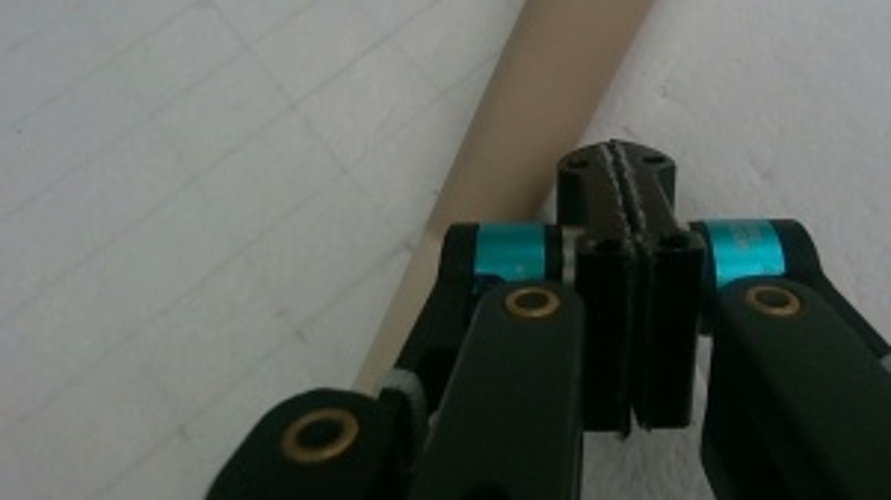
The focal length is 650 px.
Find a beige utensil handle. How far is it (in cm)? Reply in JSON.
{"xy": [486, 190], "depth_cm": 10.1}
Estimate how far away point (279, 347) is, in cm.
10.8
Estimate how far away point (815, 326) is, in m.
0.07
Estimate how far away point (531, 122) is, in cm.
10.4
